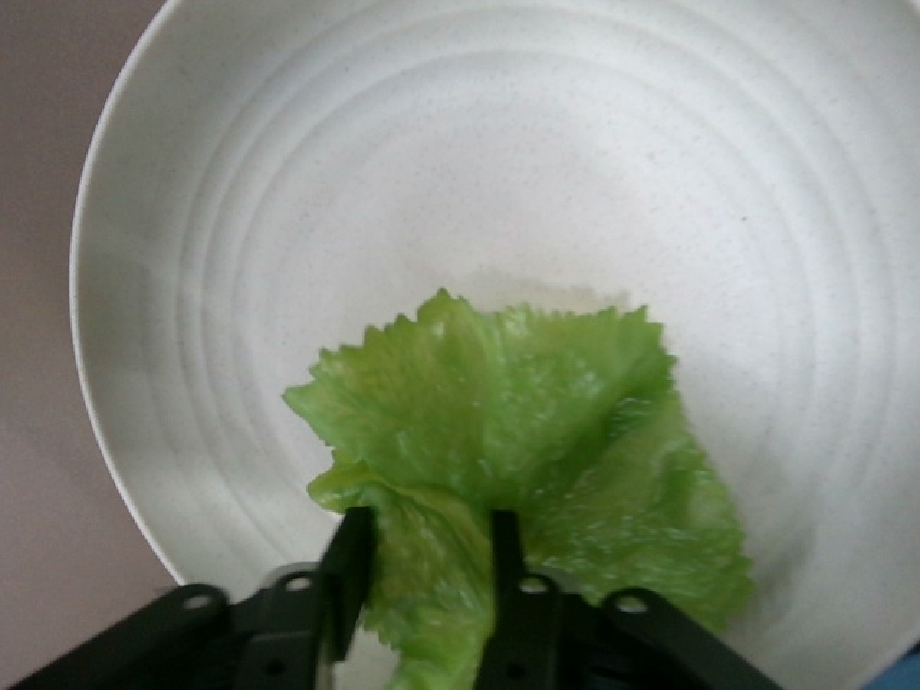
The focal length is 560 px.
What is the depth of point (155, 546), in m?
0.16
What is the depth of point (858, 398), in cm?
12.9
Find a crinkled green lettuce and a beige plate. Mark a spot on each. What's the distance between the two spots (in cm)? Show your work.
Crinkled green lettuce: at (532, 417), depth ~ 13.3 cm
Beige plate: at (433, 173), depth ~ 14.1 cm
Difference across the image ~ 6.6 cm
Depth difference = 14.1 - 13.3 = 0.8 cm
Straight-line distance = sqrt(difference across the image**2 + depth difference**2) = sqrt(6.6**2 + 0.8**2) = 6.6 cm
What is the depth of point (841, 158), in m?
0.12
